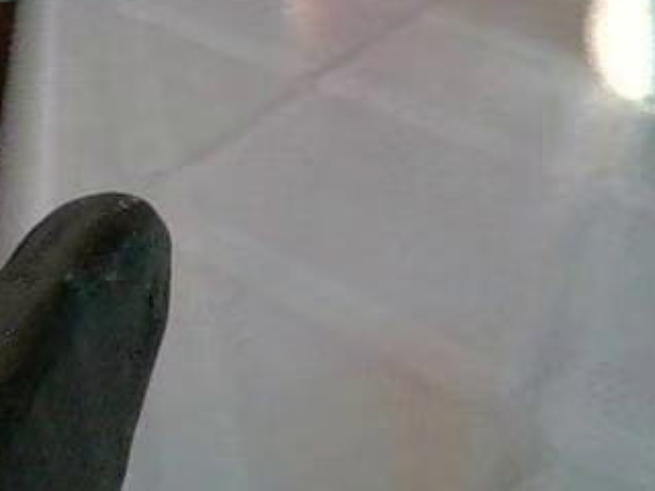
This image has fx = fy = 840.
<question>In this picture, how far from the camera is the spot at pixel (76, 215)? (Unit: inches) Tell me briefly.</question>
<answer>3.6 inches.</answer>
<question>Give me the depth of the spot at pixel (348, 361). (Unit: inches) Tell me briefly.</question>
<answer>Close to 6.8 inches.</answer>
<question>Find which of the spot at pixel (439, 461) and the spot at pixel (510, 13) lies farther from the camera. Answer in a sentence.</question>
<answer>That would be the spot at pixel (510, 13).</answer>
<question>what is distance of the spot at pixel (254, 301) to the camera
(Unit: inches) Answer in a sentence.</question>
<answer>The camera is 7.3 inches from the spot at pixel (254, 301).</answer>
<question>From where this photo was taken, how far away is the spot at pixel (86, 326)? (Unit: inches) Tell me briefly.</question>
<answer>Close to 3.0 inches.</answer>
